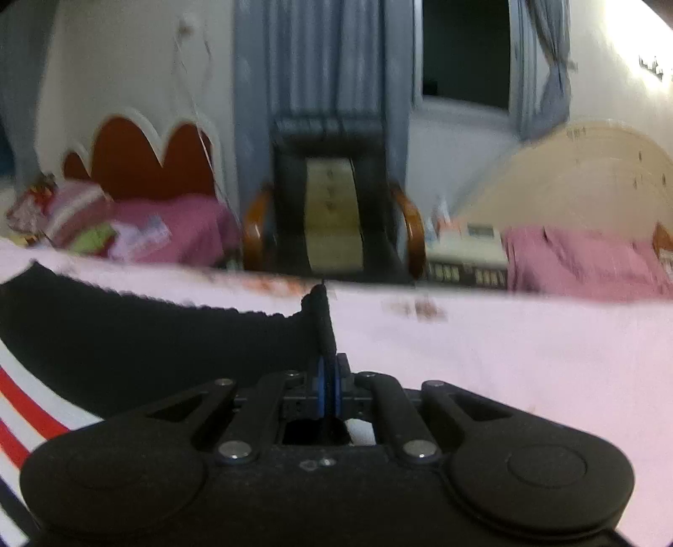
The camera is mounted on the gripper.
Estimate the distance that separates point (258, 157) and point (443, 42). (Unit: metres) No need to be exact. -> 1.0
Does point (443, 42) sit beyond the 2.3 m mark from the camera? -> No
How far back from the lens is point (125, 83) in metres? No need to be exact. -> 1.3
